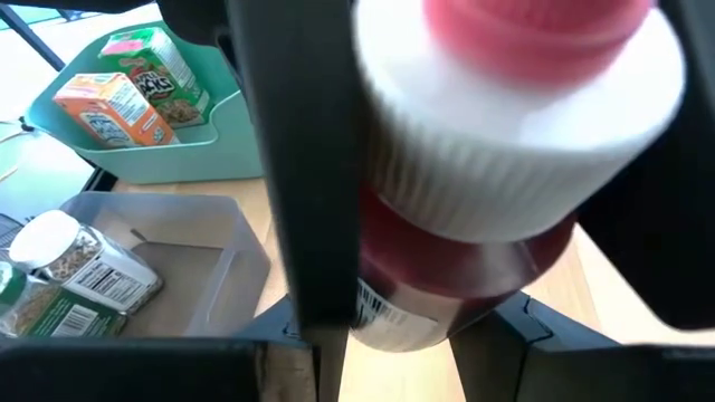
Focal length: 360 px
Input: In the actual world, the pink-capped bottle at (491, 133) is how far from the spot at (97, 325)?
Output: approx. 38.5 cm
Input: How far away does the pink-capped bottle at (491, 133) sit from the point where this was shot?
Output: approx. 3.4 cm
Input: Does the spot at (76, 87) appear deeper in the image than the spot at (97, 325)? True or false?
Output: true
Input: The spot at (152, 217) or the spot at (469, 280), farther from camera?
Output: the spot at (152, 217)
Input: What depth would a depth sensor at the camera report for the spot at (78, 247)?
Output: approx. 28.3 cm
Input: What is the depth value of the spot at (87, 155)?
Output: approx. 39.6 cm
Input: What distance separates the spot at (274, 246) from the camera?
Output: approx. 35.7 cm
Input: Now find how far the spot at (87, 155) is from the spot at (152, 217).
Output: approx. 12.7 cm
